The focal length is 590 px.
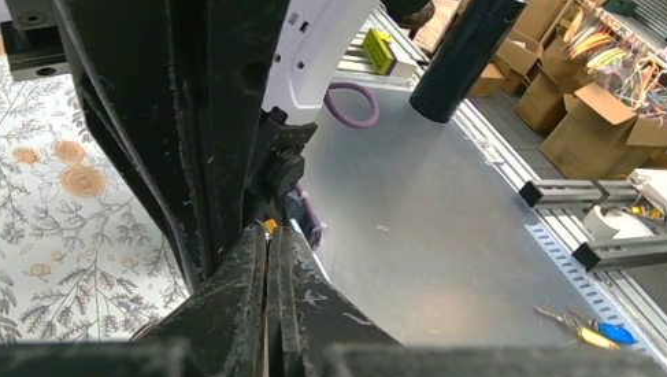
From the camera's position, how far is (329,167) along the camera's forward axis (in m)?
0.686

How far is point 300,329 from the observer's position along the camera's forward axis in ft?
0.271

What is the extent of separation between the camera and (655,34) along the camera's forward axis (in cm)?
381.2

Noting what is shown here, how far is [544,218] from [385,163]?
239 mm

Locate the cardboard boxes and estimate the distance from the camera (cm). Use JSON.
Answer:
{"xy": [597, 128], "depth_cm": 280.6}

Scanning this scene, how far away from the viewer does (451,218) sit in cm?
71.7

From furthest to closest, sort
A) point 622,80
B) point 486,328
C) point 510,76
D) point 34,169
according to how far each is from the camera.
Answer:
point 510,76
point 622,80
point 486,328
point 34,169

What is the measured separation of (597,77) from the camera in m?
2.942

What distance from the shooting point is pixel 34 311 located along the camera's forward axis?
1.323 feet

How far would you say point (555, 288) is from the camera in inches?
27.73

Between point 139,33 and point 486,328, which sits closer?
point 139,33

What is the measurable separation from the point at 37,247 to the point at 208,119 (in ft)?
1.202

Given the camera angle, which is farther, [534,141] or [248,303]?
[534,141]

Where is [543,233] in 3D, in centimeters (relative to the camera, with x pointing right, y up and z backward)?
(26.8, -5.7, -78.5)

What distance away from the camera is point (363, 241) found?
61.4cm

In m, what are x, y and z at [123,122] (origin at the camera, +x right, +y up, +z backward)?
(-0.048, 0.015, -0.131)

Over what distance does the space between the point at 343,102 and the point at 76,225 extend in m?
0.435

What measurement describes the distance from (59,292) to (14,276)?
35mm
